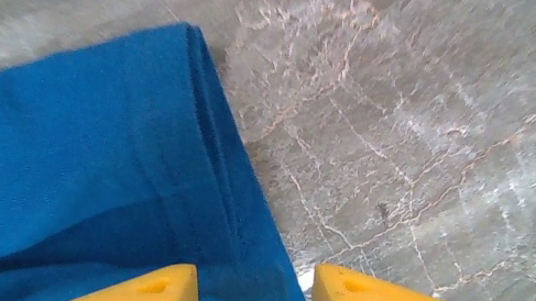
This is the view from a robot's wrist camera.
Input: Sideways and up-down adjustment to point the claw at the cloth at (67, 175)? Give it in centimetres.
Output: Left 5.2 cm, then up 0.7 cm.
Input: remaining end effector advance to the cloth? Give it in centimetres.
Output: Approximately 3.2 cm.
